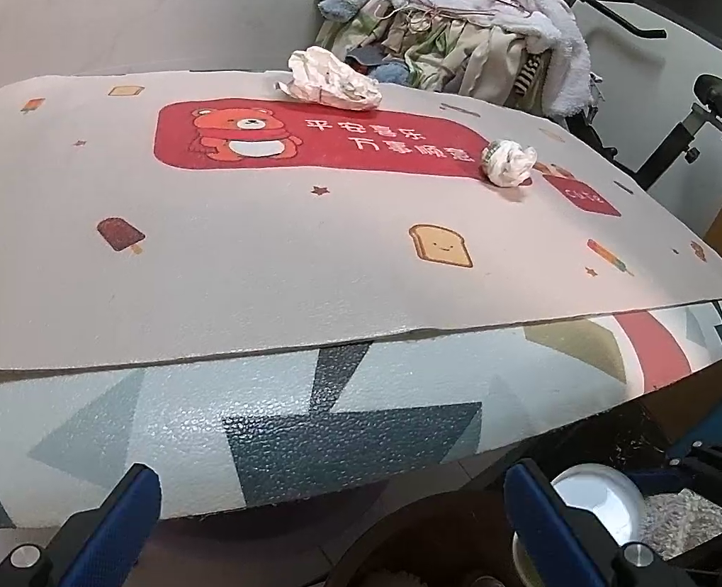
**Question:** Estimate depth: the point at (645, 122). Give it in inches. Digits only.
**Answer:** 48.3

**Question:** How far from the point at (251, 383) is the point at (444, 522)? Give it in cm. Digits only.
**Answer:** 26.3

